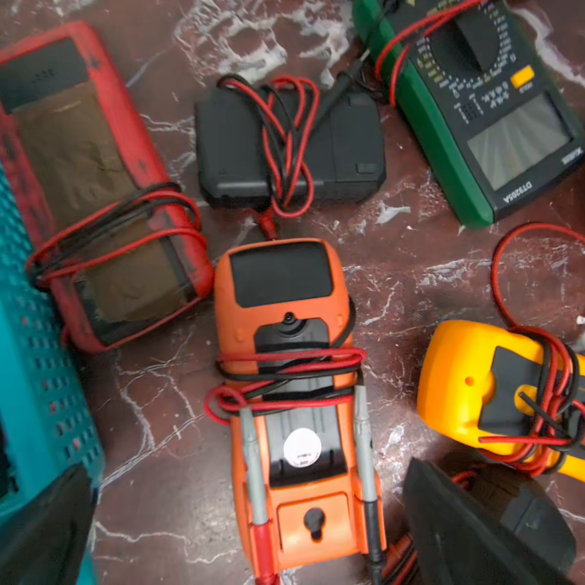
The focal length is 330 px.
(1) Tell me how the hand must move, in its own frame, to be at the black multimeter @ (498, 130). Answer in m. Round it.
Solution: 0.16 meters right, 0.08 meters up, 0.16 meters forward
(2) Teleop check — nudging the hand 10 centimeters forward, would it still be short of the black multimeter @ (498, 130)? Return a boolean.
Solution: true
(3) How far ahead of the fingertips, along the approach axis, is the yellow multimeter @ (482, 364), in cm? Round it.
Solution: 8 centimeters
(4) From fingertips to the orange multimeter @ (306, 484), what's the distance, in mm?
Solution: 103 millimeters
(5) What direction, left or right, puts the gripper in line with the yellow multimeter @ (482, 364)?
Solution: right
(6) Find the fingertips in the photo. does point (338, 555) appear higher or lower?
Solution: lower
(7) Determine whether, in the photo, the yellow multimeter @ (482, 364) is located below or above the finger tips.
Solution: above
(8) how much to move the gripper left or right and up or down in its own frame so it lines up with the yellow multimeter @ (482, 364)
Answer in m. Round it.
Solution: 0.13 meters right, 0.03 meters down
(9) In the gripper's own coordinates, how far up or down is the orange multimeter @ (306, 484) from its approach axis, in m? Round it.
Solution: 0.08 meters down
